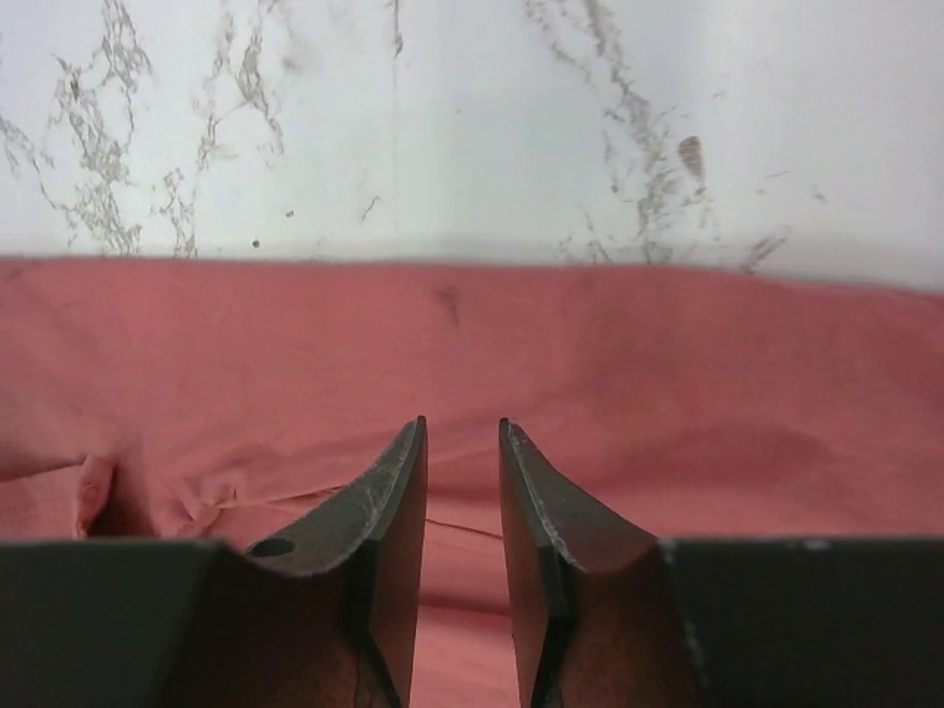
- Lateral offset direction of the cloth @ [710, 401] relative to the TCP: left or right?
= right
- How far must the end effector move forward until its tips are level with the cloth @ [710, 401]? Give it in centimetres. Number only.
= 3.5
